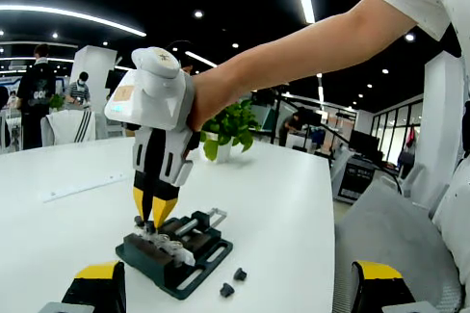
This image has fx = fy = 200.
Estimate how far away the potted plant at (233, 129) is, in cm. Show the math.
Real span ≈ 24.5 cm
Endpoints: (204, 144), (255, 119)
Span in the image = √((255 − 204)² + (144 − 119)²) = 57 px
Depth = focal length × real span / span in the image = 200 × 24.5 / 57 = 86.0 cm
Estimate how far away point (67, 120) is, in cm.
80.7
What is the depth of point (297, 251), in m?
0.358
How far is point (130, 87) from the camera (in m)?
0.146
